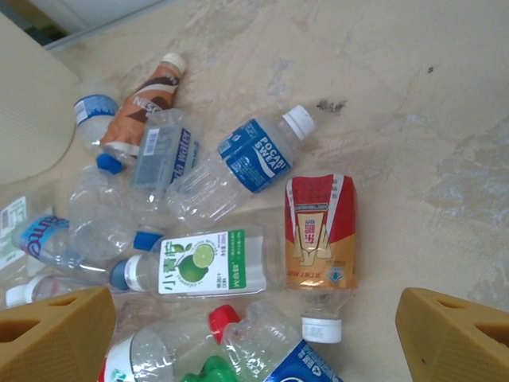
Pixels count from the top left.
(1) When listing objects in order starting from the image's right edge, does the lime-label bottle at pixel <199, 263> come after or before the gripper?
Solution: after
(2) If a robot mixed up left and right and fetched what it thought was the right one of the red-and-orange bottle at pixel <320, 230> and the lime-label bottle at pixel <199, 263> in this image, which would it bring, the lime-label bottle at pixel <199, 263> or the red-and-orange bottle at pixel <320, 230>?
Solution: the lime-label bottle
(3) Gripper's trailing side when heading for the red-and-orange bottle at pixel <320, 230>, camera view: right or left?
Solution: left
